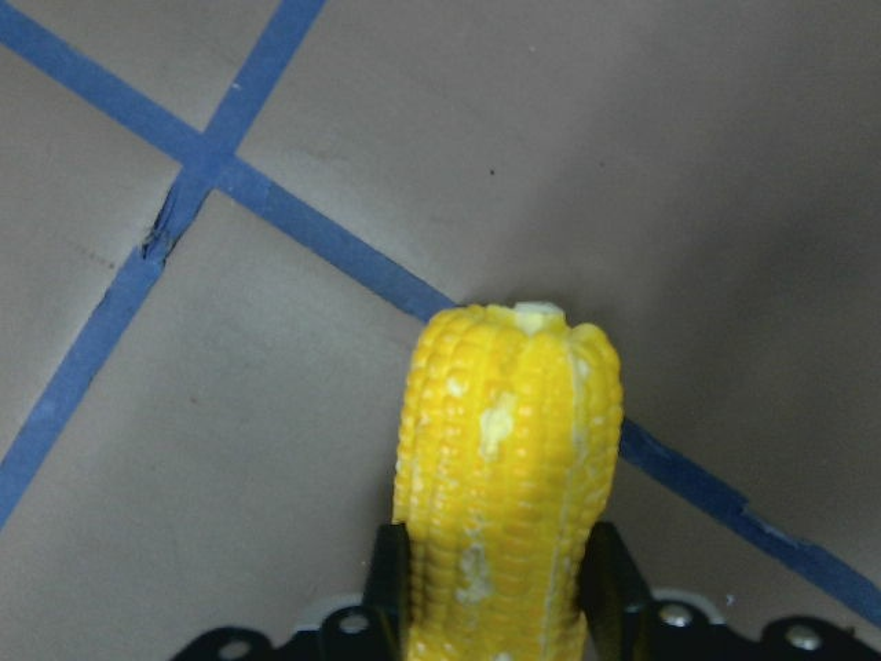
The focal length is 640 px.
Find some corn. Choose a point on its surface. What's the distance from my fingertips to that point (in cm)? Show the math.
Where the fingertips would meet: pixel (493, 561), depth ≈ 16.0 cm
Corn: pixel (512, 413), depth ≈ 12.7 cm
Ahead = object depth - fingertip depth = 12.7 - 16.0 = -3.3 cm
Right of the fingertips ≈ 0.1 cm
Down from the fingertips ≈ -4.1 cm
Total distance = √(ahead² + right² + down²) = √((-3.3)² + 0.1² + (-4.1)²) = 5.3 cm
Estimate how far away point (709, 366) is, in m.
0.17
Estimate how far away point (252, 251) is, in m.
0.17
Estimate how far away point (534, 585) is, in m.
0.13
